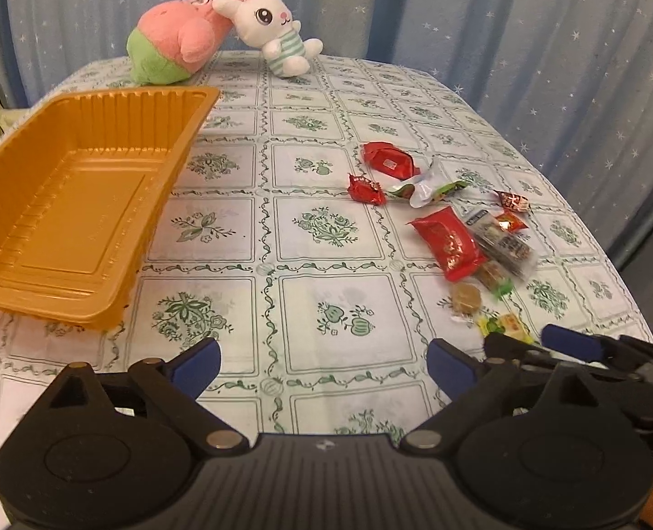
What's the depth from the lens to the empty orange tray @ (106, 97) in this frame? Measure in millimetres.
269
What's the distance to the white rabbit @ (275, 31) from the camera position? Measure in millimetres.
422
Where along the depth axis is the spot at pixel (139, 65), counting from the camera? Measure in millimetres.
374
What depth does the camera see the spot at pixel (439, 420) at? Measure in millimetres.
66
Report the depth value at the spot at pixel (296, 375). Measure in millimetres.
192
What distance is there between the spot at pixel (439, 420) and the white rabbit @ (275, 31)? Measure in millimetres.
537
